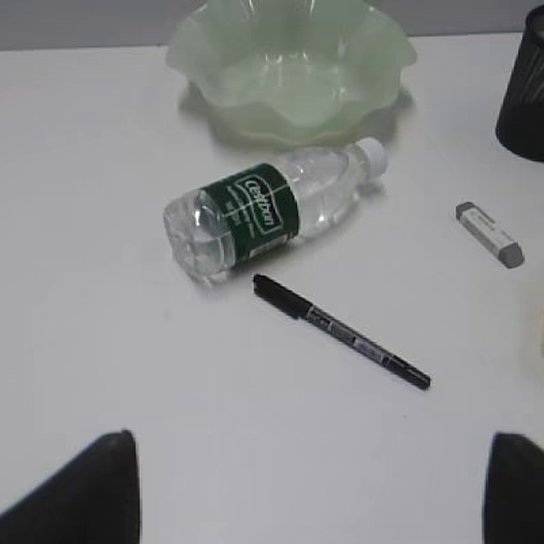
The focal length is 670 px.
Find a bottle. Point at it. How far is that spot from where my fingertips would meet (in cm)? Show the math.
Where the fingertips would meet: at (307, 477), depth: about 12.0 cm
Bottle: at (247, 213), depth: about 44.4 cm
Ahead = object depth - fingertip depth = 44.4 - 12.0 = 32.4 cm
Right of the fingertips: about -3.4 cm
Down from the fingertips: about -9.0 cm
Distance = sqrt(ahead^2 + right^2 + down^2) = sqrt(32.4^2 + (-3.4)^2 + (-9.0)^2) = 33.8 cm
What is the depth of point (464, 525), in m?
0.358
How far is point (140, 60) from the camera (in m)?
0.660
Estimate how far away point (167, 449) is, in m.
0.383
